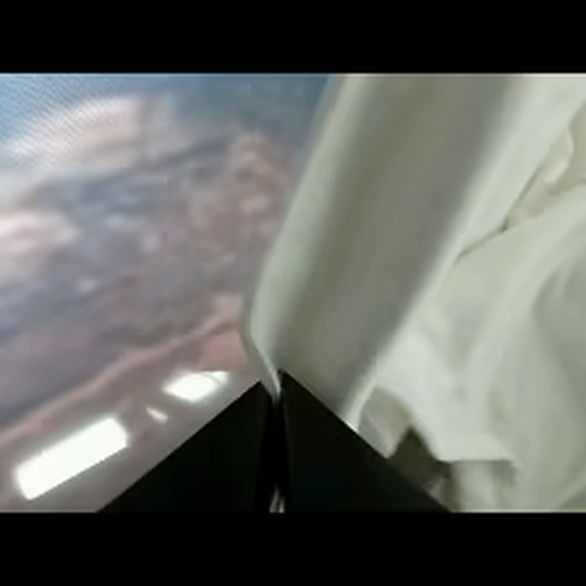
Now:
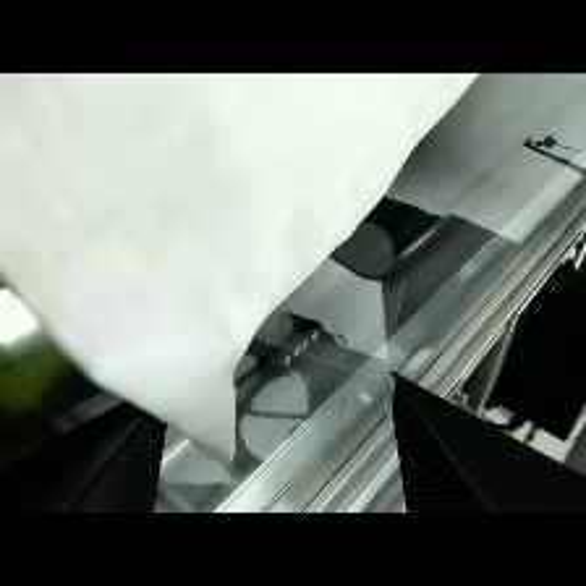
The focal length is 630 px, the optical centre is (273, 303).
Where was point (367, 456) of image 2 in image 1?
out of view
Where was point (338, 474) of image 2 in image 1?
out of view
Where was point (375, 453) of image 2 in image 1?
out of view
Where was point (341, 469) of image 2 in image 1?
out of view
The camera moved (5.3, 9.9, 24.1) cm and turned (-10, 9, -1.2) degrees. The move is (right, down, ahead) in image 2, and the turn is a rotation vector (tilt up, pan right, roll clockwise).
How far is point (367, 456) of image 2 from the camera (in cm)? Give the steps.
Match in image 1: out of view, so can't triangulate
Depth by eye ≈ 37.6 cm
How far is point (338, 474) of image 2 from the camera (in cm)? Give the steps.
Match in image 1: out of view, so can't triangulate
Depth by eye ≈ 35.6 cm
